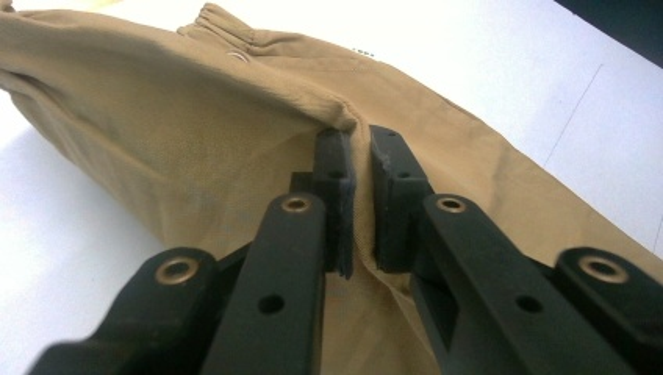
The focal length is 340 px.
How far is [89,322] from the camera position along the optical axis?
0.148 meters

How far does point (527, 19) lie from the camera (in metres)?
0.348

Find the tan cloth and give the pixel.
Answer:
[194,117]

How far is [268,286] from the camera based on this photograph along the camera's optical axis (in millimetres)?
57

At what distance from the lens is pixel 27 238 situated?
15.8 centimetres

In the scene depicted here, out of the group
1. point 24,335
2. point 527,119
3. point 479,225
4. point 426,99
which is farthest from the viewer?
point 527,119

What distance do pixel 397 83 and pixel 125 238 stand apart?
0.195 meters

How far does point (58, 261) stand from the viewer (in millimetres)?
156

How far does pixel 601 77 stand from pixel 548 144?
132 mm

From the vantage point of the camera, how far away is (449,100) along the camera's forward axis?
253 mm

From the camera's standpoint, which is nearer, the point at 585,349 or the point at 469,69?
the point at 585,349

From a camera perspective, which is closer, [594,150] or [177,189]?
[177,189]

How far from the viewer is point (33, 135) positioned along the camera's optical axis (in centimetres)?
18.0

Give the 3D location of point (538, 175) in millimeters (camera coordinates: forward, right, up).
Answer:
(244, 149, 9)

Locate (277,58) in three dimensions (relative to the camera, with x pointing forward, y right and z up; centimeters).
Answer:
(23.8, -3.8, 9.1)

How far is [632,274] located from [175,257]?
0.281 feet

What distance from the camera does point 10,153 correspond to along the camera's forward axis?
0.173 m
